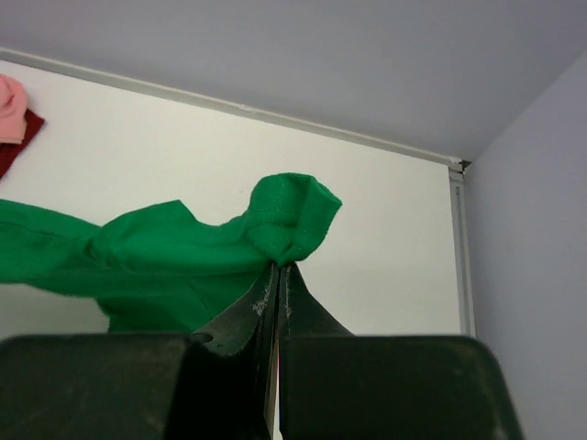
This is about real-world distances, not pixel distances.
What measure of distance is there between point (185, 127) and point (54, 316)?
42.7 centimetres

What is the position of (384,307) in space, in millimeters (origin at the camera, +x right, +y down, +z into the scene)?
(161, 153, 654)

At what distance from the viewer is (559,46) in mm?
597

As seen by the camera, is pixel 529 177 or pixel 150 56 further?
pixel 150 56

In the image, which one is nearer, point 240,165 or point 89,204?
point 89,204

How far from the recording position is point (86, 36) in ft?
2.371

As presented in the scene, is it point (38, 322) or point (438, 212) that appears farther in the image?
point (438, 212)

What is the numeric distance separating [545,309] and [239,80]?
0.700 m

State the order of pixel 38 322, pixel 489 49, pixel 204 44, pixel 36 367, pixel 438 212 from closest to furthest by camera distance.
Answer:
pixel 36 367, pixel 38 322, pixel 489 49, pixel 204 44, pixel 438 212

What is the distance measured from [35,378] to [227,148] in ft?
2.468

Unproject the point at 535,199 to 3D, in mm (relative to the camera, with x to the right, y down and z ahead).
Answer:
(426, -41, 637)

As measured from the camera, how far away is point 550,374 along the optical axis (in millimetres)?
530

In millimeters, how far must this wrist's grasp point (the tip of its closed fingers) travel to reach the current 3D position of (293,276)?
25

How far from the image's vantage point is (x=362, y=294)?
658mm

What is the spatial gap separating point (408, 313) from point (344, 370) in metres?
0.673

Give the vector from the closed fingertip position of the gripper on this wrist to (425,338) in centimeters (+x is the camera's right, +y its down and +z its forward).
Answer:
(1.7, -0.8, -11.5)

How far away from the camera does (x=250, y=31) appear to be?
0.662 meters

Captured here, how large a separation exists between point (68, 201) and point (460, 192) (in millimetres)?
812

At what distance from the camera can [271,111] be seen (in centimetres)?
82.4

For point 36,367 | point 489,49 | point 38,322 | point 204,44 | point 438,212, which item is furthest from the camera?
point 438,212

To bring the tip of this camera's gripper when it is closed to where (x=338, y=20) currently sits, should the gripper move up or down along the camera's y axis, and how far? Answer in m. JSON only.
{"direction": "up", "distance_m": 0.366}

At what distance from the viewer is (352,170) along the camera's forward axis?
0.786 meters

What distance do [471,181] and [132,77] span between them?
2.651 ft

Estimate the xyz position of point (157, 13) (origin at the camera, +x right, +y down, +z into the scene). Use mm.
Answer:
(-253, -384, 658)

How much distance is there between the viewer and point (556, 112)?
0.630 m

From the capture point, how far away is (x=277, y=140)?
789mm

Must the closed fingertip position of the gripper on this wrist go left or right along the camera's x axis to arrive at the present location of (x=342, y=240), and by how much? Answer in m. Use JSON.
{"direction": "right", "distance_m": 0.096}
